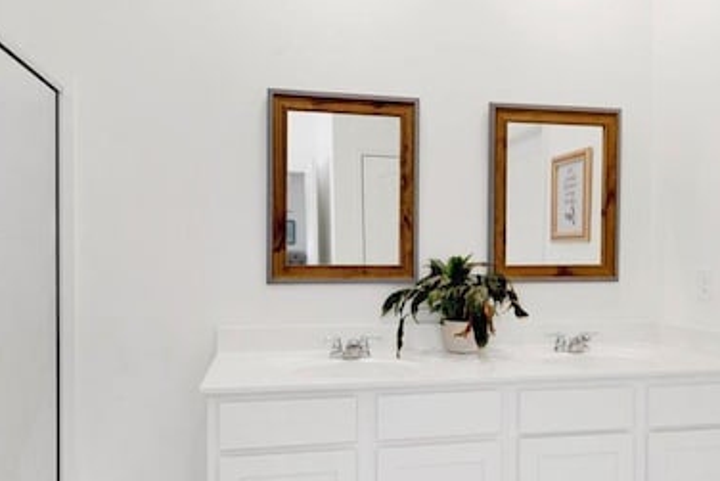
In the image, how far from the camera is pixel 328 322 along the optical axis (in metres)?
2.58

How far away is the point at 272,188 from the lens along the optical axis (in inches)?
100.0

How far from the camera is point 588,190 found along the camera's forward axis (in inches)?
106

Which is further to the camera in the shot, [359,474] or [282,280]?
[282,280]

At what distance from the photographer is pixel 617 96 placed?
274cm

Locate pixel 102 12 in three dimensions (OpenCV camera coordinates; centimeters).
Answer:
(-86, -76, 254)

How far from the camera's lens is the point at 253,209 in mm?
2568

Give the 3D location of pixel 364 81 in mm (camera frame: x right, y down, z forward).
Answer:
(24, -577, 2630)

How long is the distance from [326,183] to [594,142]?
3.46 ft

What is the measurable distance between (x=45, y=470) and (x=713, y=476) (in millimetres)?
2104

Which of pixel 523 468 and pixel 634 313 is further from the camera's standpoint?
pixel 634 313

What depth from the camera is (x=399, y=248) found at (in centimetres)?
261

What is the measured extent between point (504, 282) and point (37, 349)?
154 cm

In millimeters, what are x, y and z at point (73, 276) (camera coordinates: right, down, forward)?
(-953, 127, 2490)

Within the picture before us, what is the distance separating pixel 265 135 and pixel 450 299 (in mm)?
880

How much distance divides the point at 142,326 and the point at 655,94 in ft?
6.96

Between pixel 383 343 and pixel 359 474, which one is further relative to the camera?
pixel 383 343

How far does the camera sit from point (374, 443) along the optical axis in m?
1.96

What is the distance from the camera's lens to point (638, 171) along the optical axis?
2735 mm

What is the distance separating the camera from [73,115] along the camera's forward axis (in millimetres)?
2500

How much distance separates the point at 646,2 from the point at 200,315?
6.91ft
